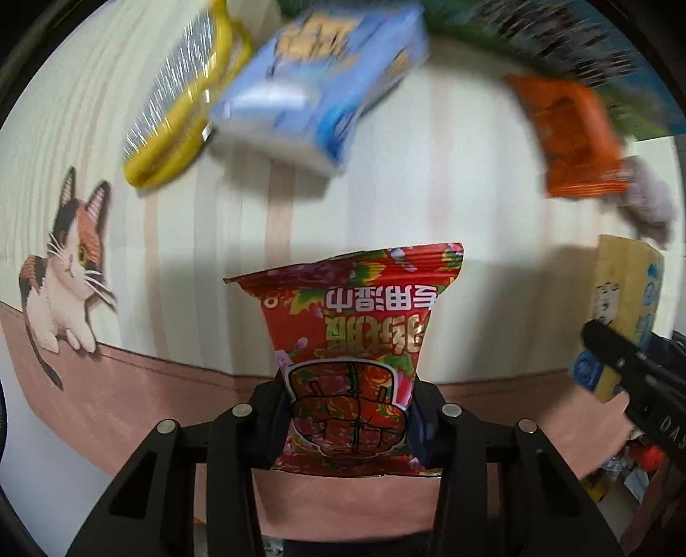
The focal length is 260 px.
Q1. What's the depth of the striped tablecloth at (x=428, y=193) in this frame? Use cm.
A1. 12.1 cm.

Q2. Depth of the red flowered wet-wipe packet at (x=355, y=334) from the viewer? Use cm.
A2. 8.0 cm.

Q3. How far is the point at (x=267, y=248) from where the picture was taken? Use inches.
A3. 4.9 in.

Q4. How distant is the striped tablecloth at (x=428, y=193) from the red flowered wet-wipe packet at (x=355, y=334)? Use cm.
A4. 8.4 cm.

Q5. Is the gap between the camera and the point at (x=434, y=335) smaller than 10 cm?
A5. No.

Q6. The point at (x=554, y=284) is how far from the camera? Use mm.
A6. 133 mm.

